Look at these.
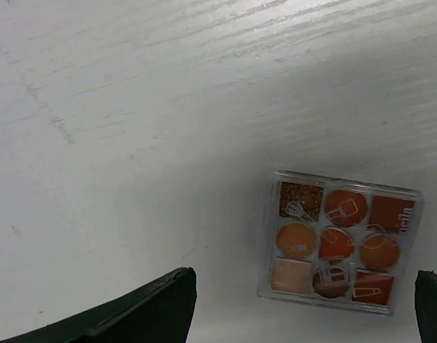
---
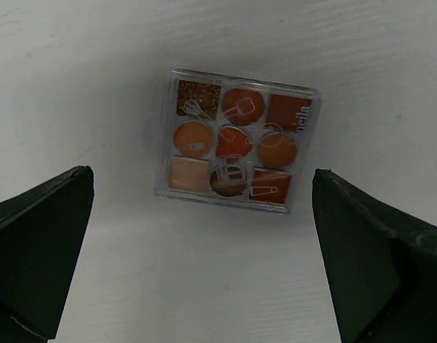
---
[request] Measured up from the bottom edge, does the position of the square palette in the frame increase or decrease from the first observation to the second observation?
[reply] increase
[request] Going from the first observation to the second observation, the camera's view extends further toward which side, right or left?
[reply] right
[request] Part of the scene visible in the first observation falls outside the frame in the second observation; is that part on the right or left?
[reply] left
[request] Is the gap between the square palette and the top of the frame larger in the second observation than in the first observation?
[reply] no
